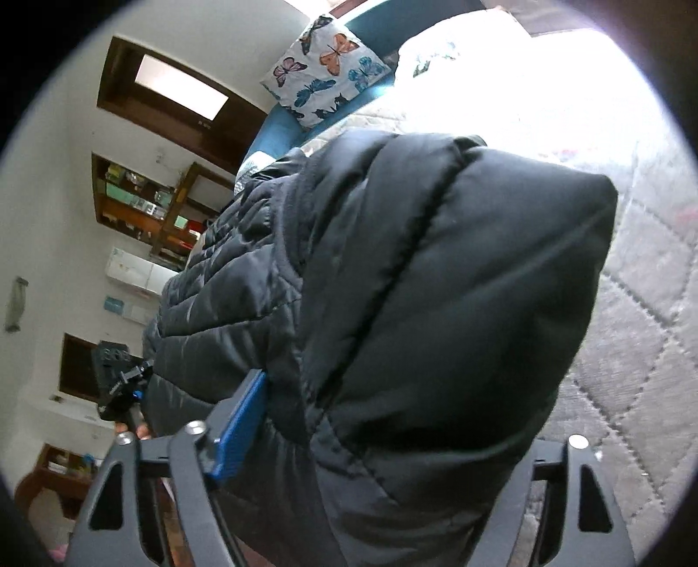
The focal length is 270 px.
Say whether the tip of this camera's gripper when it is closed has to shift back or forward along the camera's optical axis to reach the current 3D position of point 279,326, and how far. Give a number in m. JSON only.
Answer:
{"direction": "back", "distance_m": 0.023}

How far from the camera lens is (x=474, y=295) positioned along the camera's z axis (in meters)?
0.053

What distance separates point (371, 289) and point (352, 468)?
5.3 centimetres

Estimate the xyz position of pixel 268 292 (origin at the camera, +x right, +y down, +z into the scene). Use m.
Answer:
(-0.036, -0.003, 0.116)

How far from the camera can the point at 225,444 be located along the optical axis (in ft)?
0.221

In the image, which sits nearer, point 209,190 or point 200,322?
point 200,322

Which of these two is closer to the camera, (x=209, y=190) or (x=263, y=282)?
(x=263, y=282)

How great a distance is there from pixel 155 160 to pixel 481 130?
313.7 centimetres

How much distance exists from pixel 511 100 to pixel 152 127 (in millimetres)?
2822

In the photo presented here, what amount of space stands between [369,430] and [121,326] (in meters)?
4.773

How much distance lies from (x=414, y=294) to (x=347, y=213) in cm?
3.5

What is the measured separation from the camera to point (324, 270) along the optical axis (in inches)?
3.31

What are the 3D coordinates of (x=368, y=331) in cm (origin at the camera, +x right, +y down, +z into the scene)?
(0.5, 0.8, 7.1)

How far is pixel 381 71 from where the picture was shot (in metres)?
0.992

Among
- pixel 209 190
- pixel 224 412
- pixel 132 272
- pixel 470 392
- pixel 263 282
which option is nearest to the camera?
pixel 470 392

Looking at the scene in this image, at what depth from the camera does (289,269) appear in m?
0.111

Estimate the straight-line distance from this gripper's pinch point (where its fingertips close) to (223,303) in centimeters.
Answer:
7.7

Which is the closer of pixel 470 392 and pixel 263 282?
pixel 470 392

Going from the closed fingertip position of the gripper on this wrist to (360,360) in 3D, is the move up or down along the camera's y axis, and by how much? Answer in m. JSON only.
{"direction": "up", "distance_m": 0.020}

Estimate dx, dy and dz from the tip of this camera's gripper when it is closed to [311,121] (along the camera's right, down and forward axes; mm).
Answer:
(-224, -1075, 1174)

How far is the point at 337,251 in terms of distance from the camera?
3.18 inches

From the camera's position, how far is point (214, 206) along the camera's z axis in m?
2.816

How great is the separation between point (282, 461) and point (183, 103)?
2.888 meters

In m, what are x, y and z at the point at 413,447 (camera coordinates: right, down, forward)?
(0.016, 0.038, 0.061)

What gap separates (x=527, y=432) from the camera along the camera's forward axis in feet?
0.169

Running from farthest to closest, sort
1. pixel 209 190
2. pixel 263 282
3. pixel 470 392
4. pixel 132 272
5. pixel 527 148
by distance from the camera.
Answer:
pixel 132 272 > pixel 209 190 > pixel 527 148 > pixel 263 282 > pixel 470 392

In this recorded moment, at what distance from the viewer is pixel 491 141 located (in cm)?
16.4
